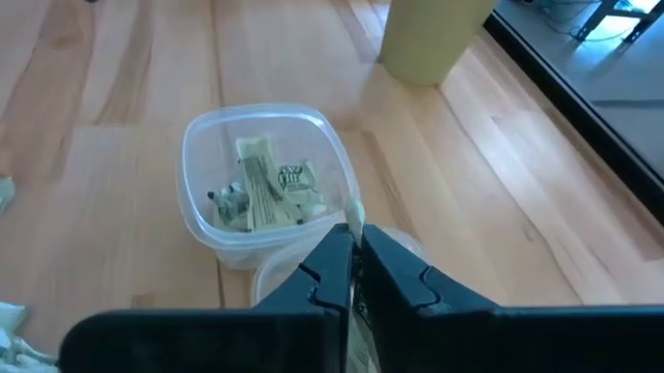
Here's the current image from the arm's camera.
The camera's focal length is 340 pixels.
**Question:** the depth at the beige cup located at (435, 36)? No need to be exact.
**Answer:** 30 cm.

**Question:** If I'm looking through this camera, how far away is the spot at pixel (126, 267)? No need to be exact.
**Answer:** 18 cm.

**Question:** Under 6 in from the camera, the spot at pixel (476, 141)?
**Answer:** No.

